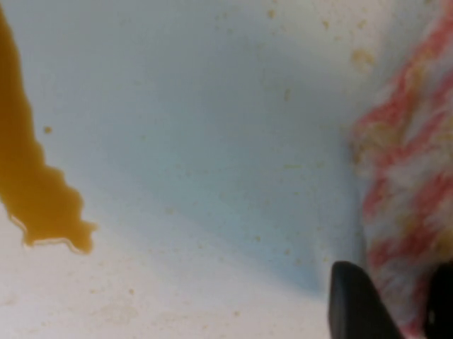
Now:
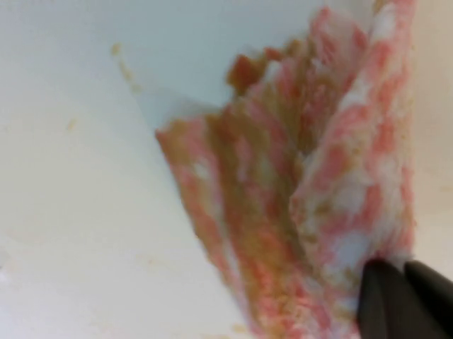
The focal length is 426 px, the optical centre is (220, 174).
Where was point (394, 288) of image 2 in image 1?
on the gripper
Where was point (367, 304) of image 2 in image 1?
on the gripper
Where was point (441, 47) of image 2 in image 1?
out of view
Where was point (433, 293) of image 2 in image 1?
on the gripper
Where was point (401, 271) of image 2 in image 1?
on the gripper
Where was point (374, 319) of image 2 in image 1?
on the gripper
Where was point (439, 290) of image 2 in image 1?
on the gripper
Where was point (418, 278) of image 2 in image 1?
on the gripper
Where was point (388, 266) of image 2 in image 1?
on the gripper
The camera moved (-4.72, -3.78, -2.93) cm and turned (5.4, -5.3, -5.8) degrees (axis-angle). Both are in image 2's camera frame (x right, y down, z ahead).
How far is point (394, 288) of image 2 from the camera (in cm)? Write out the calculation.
Same point in image 1: it moves with the camera, so can't triangulate
Estimated depth ≈ 9.6 cm
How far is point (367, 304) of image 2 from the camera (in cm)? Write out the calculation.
Same point in image 1: it moves with the camera, so can't triangulate
Estimated depth ≈ 10.9 cm
